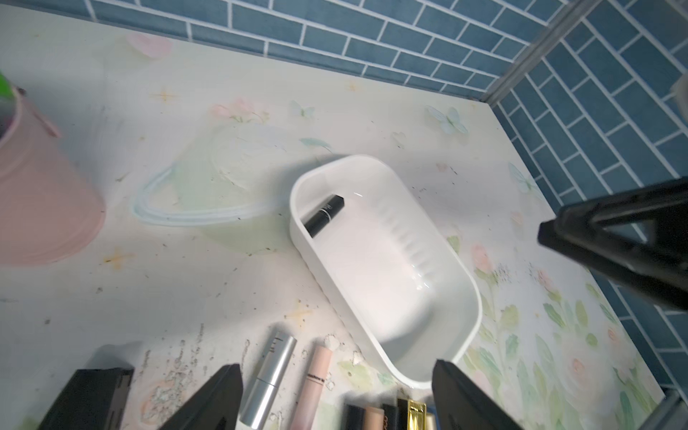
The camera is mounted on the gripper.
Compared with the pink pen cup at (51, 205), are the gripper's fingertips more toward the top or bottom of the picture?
Bottom.
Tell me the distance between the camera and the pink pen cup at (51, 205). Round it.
Approximately 18 cm.
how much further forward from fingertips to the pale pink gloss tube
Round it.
Approximately 7 cm.
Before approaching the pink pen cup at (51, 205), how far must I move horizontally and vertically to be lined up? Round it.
22 cm to the left and 2 cm up.
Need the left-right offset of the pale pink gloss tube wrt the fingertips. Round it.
3 cm to the left.
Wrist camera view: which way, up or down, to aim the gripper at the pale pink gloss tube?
Down.
